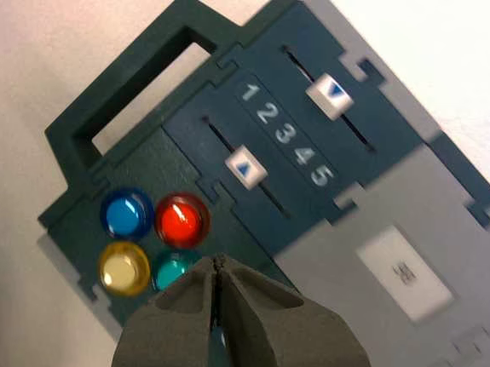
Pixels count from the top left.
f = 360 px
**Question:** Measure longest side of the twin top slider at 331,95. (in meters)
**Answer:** Roughly 0.021 m.

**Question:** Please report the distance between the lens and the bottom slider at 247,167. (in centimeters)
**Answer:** Around 19.7 cm.

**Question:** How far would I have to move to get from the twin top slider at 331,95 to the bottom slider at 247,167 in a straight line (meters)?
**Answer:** Roughly 0.055 m in a straight line.

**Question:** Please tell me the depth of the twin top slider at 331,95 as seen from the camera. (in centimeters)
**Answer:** The camera is 18.0 cm from the twin top slider at 331,95.

